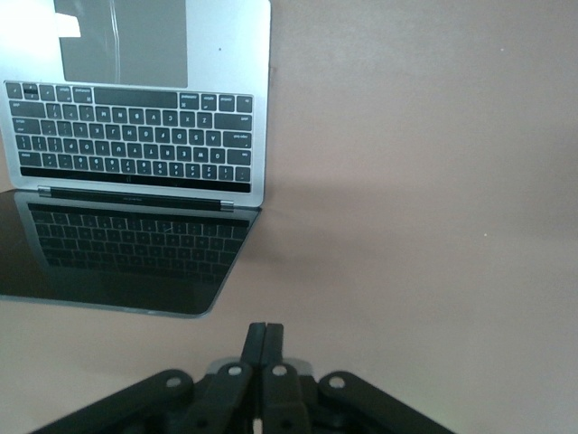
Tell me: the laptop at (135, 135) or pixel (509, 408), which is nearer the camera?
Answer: The laptop at (135, 135)
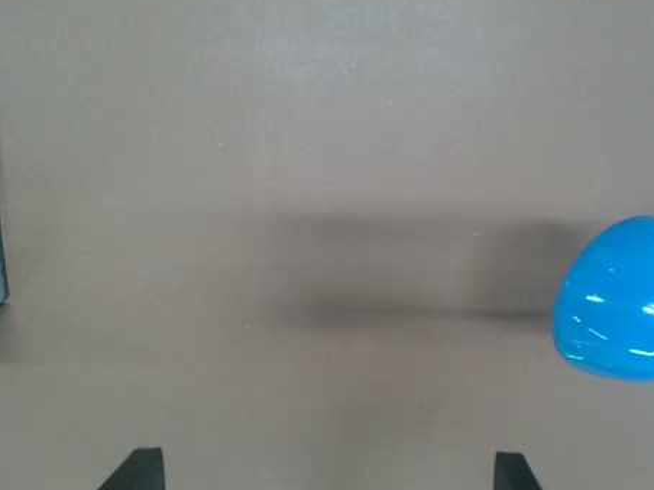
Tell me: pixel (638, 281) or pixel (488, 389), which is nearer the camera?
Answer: Pixel (638, 281)
